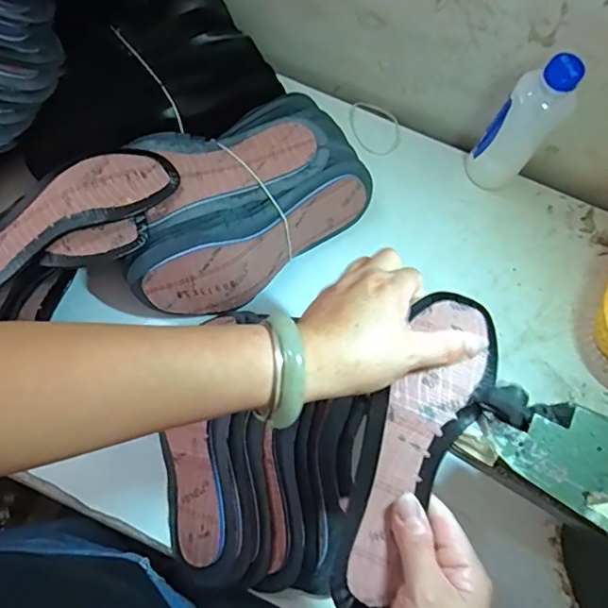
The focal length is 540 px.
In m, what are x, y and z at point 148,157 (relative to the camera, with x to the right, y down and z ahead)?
(-0.146, -0.138, 0.508)

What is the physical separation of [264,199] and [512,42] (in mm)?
270

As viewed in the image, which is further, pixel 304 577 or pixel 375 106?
pixel 375 106

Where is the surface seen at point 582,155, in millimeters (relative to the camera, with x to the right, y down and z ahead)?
(302, -161, 584)

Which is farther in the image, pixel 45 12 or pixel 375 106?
pixel 375 106

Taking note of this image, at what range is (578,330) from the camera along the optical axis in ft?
1.881

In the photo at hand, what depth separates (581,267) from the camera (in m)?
0.593

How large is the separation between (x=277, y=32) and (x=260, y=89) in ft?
0.333

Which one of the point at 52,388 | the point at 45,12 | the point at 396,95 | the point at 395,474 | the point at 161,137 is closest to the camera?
the point at 52,388

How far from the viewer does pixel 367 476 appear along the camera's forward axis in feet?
1.166

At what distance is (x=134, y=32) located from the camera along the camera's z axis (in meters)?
0.567

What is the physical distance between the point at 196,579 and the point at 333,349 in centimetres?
28.7

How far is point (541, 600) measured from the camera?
50.0cm

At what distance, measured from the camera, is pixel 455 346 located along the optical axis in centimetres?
35.8

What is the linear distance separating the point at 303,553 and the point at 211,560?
0.080 meters

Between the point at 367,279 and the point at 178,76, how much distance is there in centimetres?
33.5

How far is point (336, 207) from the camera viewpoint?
0.550 metres

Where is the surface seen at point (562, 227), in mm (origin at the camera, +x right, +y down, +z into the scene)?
(290, -86, 605)

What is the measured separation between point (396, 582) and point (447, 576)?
1.31 inches

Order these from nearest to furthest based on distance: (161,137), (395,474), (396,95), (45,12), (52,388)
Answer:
1. (52,388)
2. (395,474)
3. (45,12)
4. (161,137)
5. (396,95)

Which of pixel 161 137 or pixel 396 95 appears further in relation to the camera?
pixel 396 95

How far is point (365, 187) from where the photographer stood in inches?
21.95

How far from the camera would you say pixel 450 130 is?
63.4 centimetres
